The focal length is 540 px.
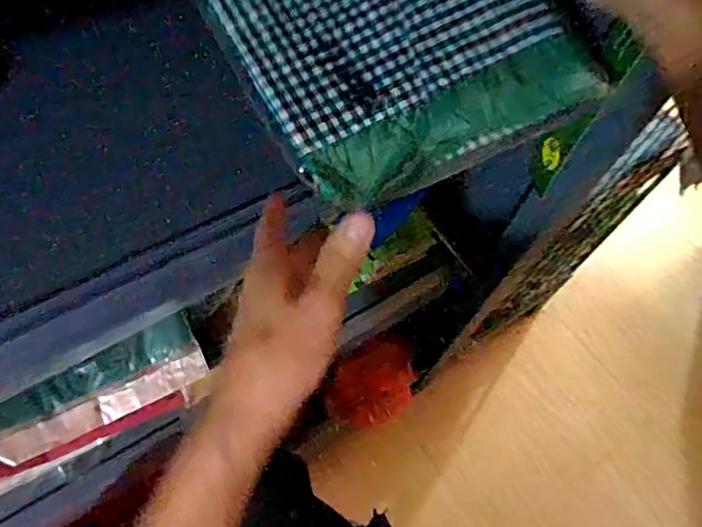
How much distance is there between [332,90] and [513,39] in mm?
145

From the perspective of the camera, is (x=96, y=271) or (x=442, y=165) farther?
(x=96, y=271)

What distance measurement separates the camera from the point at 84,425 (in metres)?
0.553

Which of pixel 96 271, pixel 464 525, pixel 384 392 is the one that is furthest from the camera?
pixel 464 525

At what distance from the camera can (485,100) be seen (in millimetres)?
423

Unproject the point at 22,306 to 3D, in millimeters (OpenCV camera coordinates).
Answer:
(-313, 41, 483)

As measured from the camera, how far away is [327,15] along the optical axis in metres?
0.429

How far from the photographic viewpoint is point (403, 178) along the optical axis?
0.402m

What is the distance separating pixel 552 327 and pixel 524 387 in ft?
0.574

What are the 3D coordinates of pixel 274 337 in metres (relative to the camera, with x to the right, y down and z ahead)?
(-0.040, 0.037, 0.273)

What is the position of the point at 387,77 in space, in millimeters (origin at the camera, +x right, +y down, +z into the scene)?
(26, -143, 418)

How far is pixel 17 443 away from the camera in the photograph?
0.524m

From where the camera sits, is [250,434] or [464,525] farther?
[464,525]

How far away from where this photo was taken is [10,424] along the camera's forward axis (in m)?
0.517

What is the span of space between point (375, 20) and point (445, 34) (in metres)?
0.055

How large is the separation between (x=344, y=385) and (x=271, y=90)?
802mm

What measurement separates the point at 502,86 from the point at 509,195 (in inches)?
18.40

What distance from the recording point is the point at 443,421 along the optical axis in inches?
52.23

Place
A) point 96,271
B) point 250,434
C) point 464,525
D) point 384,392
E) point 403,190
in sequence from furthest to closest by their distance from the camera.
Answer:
point 464,525, point 384,392, point 96,271, point 403,190, point 250,434

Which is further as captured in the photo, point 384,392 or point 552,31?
point 384,392

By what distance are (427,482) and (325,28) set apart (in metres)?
1.119

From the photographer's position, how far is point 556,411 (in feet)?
4.536

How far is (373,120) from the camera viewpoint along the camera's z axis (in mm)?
405
